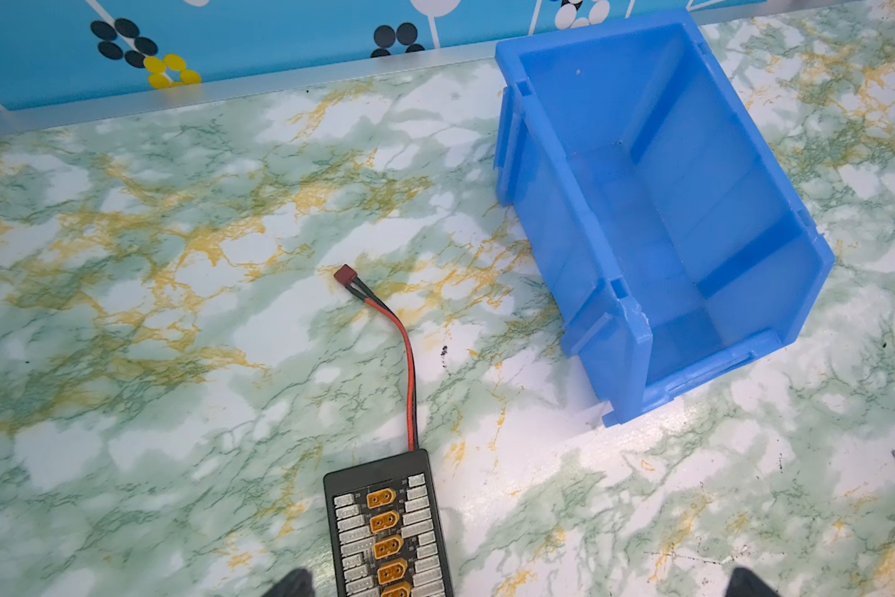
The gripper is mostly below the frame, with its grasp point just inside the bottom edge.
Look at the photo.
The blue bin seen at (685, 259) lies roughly 34.8 centimetres from the fingertips.
